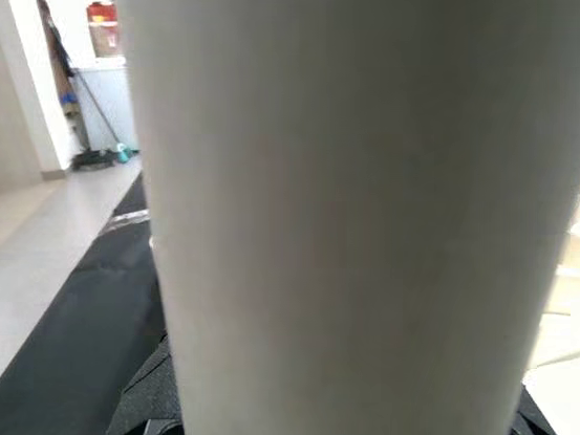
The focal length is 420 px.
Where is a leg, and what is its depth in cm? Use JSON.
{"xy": [342, 231], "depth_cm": 4.3}
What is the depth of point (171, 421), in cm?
6.4
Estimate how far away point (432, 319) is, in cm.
4.7
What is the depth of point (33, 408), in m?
0.263
